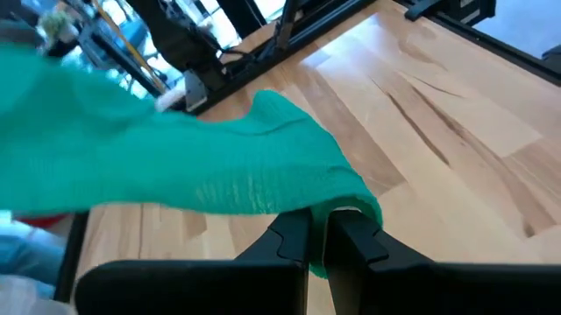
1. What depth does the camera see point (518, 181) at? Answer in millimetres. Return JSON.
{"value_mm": 273}
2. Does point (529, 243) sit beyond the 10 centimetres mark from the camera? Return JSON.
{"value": true}
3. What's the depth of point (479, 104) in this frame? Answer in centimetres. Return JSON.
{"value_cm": 33.6}
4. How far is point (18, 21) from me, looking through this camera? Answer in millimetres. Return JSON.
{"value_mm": 1656}
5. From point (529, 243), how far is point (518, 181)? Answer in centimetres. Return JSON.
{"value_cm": 6.1}
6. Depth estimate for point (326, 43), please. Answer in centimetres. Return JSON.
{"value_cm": 55.1}
